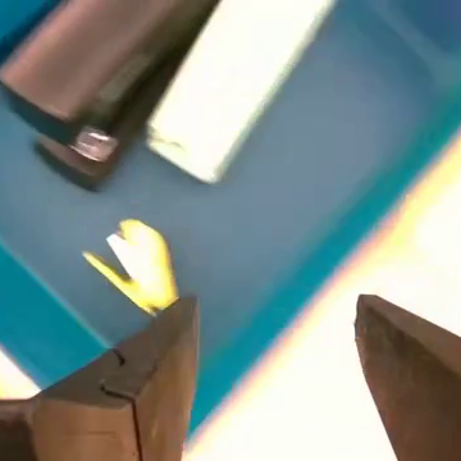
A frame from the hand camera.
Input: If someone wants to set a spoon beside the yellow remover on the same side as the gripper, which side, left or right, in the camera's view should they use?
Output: right
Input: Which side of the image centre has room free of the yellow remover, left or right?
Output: right
